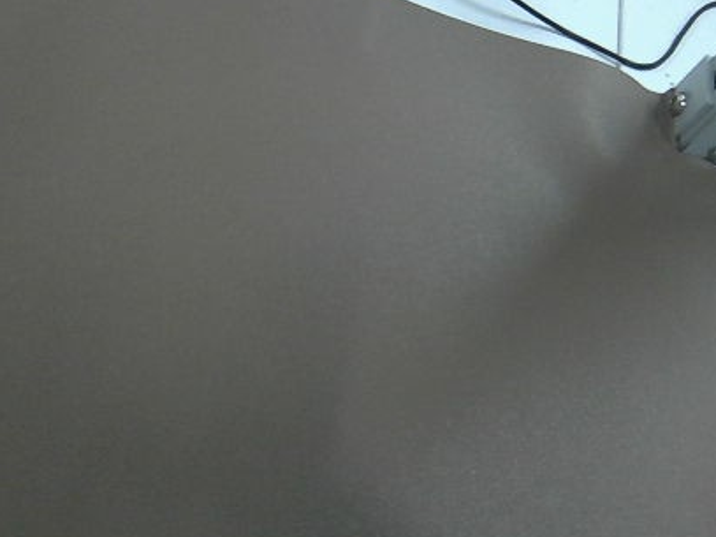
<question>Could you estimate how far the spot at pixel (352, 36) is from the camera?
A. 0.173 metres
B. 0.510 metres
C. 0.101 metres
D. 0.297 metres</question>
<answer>D</answer>
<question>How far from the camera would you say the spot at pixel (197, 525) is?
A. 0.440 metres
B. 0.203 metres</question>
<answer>B</answer>
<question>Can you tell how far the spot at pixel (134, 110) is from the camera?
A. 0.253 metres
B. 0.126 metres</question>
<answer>A</answer>
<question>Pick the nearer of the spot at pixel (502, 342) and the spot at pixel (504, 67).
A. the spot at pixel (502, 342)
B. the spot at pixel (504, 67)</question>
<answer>A</answer>
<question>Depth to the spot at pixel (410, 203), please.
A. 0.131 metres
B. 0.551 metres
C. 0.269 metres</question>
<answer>C</answer>
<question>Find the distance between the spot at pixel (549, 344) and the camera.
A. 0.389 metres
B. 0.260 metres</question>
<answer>B</answer>
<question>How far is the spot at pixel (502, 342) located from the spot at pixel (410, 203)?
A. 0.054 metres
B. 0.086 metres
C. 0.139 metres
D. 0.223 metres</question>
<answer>A</answer>
